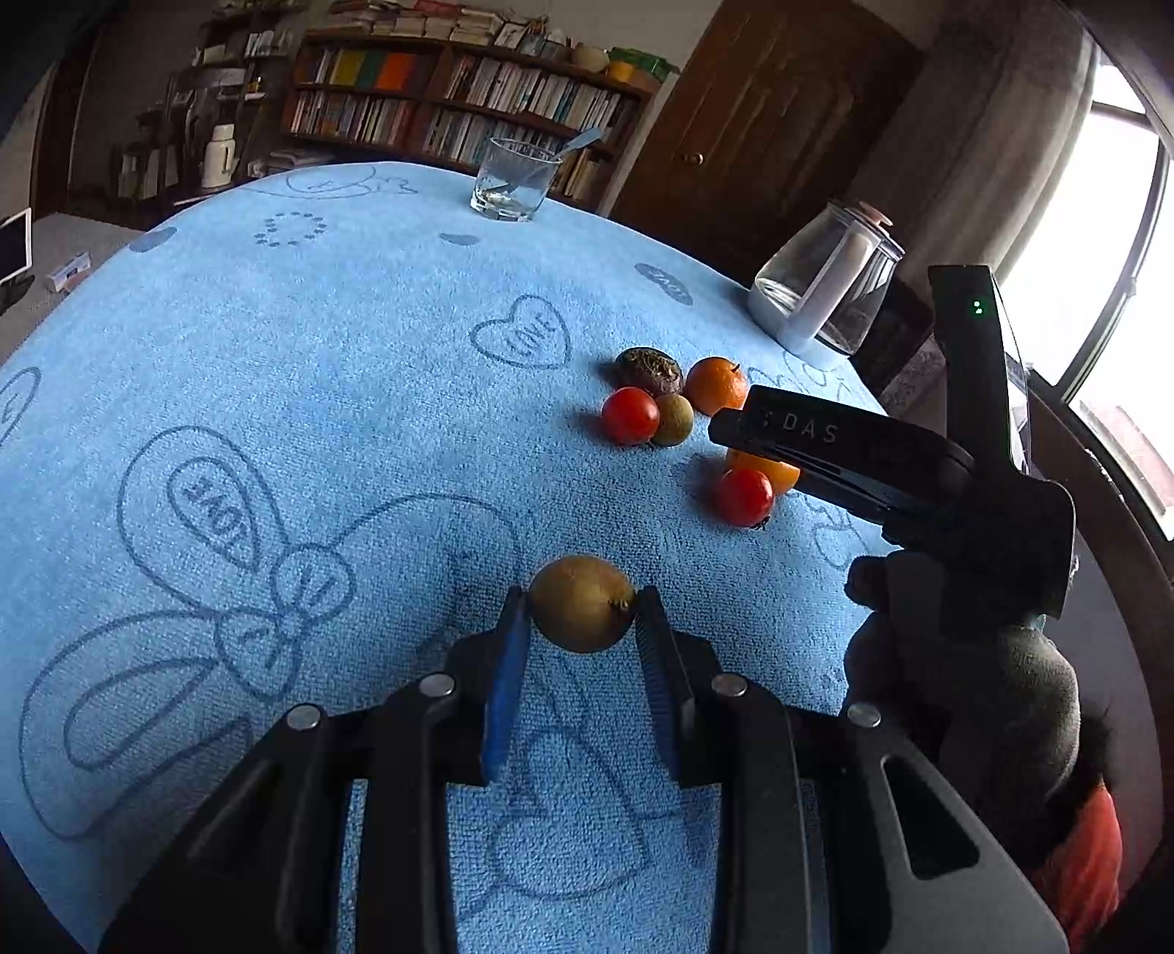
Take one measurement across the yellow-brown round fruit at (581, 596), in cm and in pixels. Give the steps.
Actual size ≈ 2.6 cm
Endpoints: (581, 555), (581, 654)
Size in pixels = 654 - 555 = 99 px
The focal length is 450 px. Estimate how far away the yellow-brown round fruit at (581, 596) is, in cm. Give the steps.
Depth = focal length · actual size / size in pixels = 450 · 2.6 / 99 = 11.8 cm
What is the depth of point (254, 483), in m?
0.123
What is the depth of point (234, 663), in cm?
8.7
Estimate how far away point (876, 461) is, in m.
0.114
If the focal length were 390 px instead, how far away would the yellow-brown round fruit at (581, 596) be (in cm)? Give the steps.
Depth = focal length · actual size / size in pixels = 390 · 2.6 / 99 = 10.2 cm
